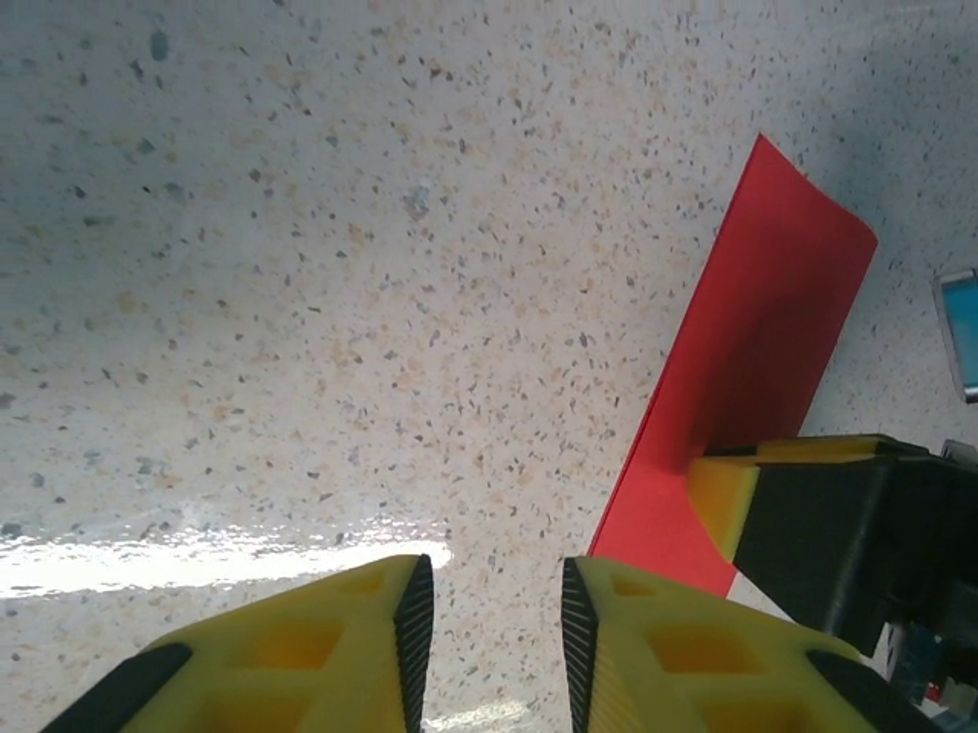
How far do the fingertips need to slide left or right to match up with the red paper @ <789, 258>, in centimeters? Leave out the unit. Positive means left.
-12
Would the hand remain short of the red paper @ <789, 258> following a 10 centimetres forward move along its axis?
yep
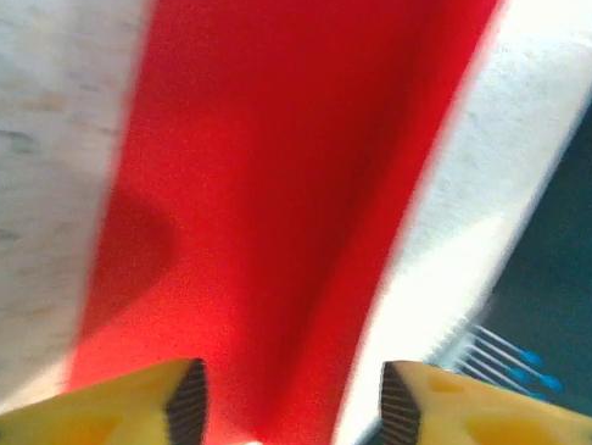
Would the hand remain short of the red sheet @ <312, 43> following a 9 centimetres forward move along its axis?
nope
